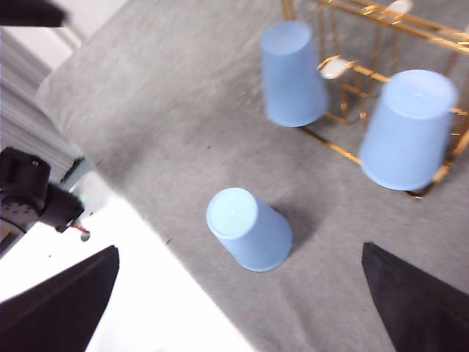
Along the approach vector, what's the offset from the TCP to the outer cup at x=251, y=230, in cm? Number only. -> 17.8
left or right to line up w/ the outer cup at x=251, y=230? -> right
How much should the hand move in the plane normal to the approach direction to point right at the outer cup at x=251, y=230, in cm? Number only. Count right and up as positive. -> 1.1, -9.6
